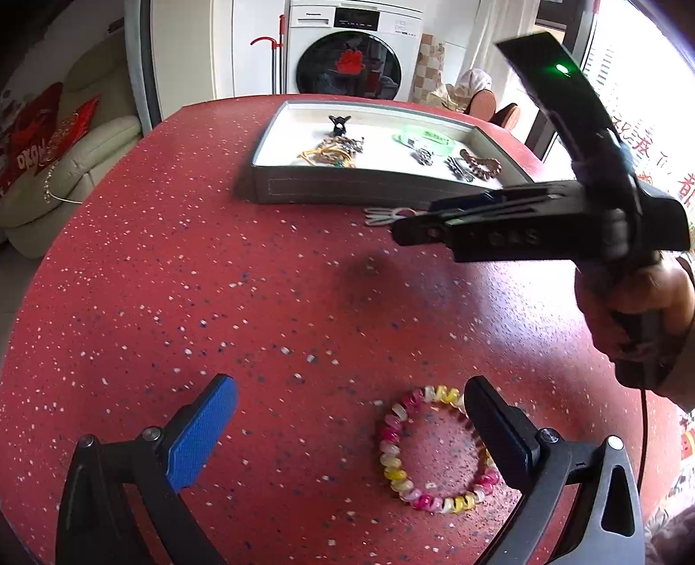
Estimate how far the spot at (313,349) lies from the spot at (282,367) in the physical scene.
1.9 cm
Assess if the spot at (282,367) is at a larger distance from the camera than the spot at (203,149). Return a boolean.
False
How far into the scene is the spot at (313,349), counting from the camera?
14.2 cm
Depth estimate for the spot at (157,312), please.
14.3 cm
